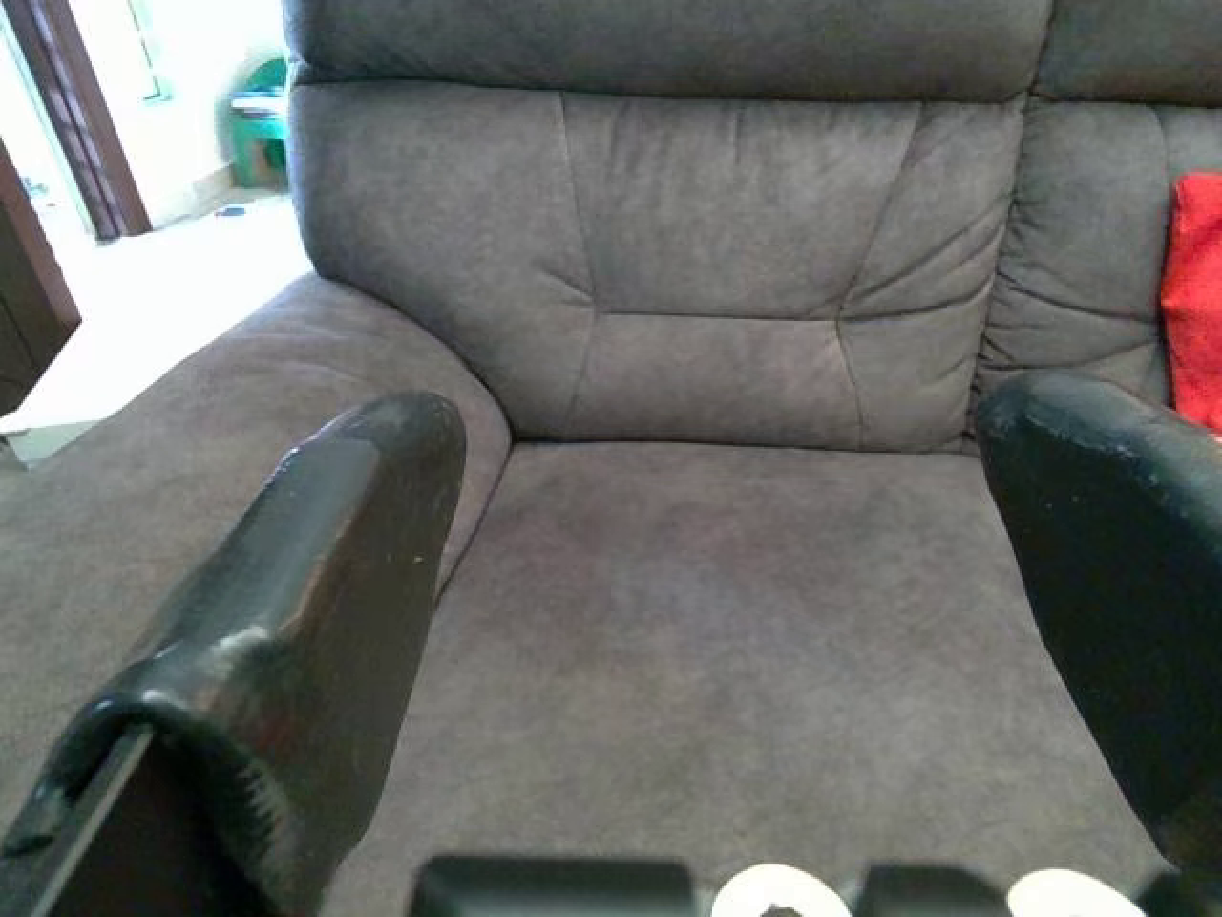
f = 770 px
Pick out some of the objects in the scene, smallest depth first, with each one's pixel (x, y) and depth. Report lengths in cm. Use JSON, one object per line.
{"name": "red cushion", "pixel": [1192, 279], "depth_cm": 67.9}
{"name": "gray fabric sofa", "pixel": [715, 302], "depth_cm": 71.3}

